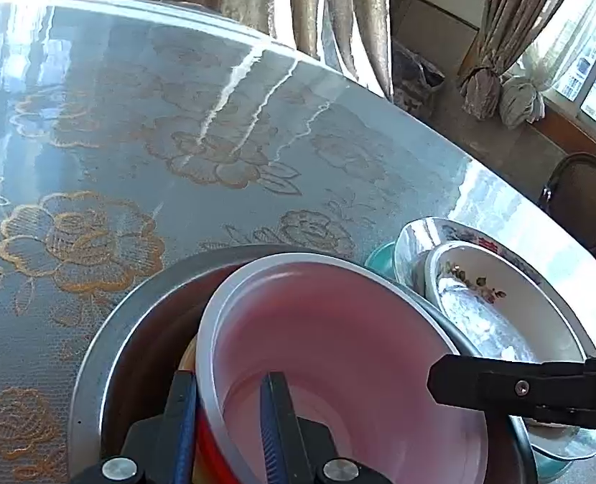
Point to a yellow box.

not in the image

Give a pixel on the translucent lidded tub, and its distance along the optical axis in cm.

no translucent lidded tub in view

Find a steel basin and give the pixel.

(115, 341)

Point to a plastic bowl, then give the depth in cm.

(346, 377), 18.7 centimetres

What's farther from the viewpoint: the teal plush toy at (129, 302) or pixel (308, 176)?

not in view

